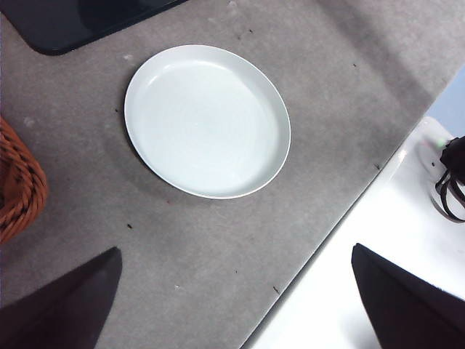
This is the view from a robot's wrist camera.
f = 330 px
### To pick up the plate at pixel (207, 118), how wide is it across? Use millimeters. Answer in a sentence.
To fit around the plate at pixel (207, 118), the fingers should spread 187 millimeters.

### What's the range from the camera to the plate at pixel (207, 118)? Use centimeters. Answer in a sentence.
The distance from the camera to the plate at pixel (207, 118) is 37.4 centimeters.

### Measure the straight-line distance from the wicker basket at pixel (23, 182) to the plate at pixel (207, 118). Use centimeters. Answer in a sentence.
The segment joining the wicker basket at pixel (23, 182) and the plate at pixel (207, 118) has a length of 19.4 centimeters.

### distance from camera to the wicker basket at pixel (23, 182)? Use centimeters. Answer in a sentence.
From the lens, the wicker basket at pixel (23, 182) is about 23.5 centimeters away.

